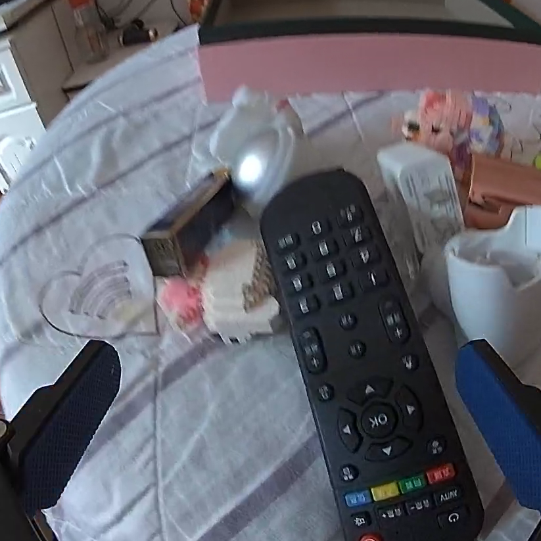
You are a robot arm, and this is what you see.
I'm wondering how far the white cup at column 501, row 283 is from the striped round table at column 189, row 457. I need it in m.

~0.126m

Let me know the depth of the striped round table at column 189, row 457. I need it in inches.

It's about 5.0in away.

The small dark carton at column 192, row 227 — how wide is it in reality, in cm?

About 2.4cm across.

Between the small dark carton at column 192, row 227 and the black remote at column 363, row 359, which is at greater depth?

the small dark carton

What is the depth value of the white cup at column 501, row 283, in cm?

12.1cm.

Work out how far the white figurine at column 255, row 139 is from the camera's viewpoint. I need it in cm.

Around 20.2cm.

